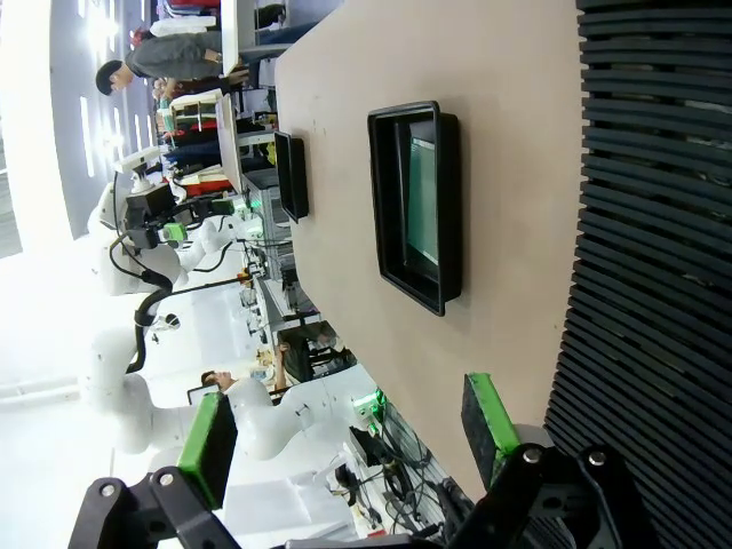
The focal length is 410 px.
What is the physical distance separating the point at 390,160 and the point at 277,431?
740 millimetres

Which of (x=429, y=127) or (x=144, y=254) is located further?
(x=144, y=254)

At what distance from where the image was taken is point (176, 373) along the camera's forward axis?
8.621 ft

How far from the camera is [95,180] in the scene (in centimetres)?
423.8

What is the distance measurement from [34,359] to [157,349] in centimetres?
231.2

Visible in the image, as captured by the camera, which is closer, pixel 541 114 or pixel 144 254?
pixel 541 114

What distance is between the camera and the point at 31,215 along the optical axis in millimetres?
3061

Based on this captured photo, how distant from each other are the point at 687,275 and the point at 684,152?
0.06m

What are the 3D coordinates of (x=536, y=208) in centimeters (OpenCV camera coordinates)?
(12.0, -5.2, 27.4)

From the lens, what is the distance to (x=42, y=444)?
10.031 feet

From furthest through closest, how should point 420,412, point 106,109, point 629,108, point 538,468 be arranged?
point 106,109, point 420,412, point 629,108, point 538,468

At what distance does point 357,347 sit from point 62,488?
3.82 meters

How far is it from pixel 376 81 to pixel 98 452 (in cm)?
426.7

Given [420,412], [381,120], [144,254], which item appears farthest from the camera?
[144,254]

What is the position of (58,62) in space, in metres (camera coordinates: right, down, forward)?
(-3.113, -2.221, 2.901)

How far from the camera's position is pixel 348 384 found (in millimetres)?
1062

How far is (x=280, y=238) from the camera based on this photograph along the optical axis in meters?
2.56

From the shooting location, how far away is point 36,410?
342.5 centimetres

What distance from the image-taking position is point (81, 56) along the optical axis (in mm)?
3522

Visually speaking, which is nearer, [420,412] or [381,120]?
[381,120]

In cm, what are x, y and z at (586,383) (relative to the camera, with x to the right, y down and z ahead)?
(13.8, 6.4, 23.2)

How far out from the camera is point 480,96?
0.30 meters

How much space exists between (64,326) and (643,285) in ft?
15.72
